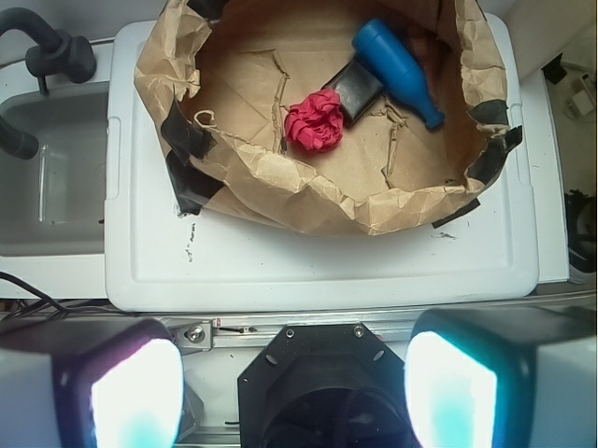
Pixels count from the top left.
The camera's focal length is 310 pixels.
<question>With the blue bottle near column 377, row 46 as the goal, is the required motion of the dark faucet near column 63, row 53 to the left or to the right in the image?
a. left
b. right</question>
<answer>b.</answer>
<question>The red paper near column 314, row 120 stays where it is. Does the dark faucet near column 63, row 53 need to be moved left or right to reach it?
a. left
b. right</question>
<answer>b.</answer>
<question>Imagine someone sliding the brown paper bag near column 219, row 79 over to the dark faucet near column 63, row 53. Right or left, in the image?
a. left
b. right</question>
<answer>a.</answer>
